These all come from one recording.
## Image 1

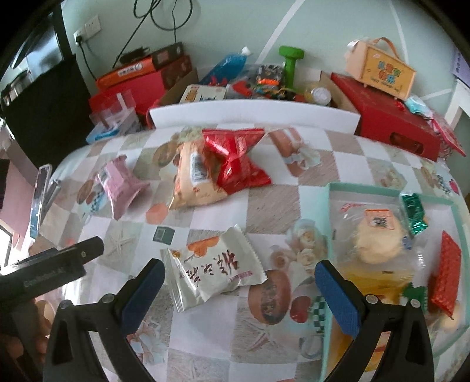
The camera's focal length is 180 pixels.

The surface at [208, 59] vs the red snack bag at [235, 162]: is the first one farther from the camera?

yep

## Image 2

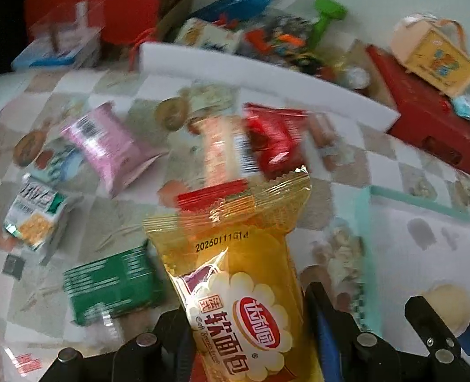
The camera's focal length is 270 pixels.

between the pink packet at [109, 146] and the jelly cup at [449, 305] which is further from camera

pink packet

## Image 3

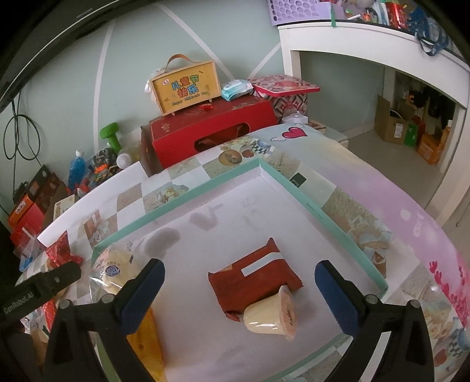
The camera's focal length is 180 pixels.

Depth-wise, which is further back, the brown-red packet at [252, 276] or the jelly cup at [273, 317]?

brown-red packet

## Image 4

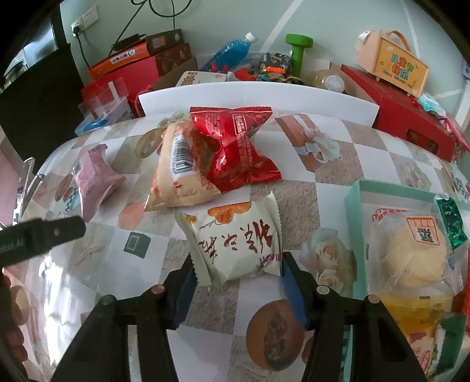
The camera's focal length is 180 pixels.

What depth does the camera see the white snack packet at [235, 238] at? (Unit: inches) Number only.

4.5

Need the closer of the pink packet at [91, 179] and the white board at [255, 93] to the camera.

pink packet

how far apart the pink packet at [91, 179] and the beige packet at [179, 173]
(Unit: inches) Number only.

4.2

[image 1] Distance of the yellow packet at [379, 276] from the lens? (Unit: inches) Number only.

4.8

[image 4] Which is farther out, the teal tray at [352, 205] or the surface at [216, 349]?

teal tray at [352, 205]

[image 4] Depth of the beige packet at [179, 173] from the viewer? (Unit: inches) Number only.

5.1

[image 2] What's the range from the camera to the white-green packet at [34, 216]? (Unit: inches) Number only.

7.1

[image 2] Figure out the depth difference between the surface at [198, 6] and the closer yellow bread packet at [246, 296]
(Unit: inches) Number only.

17.4

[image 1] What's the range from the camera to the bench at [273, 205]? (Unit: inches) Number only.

8.0

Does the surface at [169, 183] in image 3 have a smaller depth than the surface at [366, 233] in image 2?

nope

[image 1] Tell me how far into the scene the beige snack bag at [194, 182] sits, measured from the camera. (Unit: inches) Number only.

7.2

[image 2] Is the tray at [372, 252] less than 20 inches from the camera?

yep

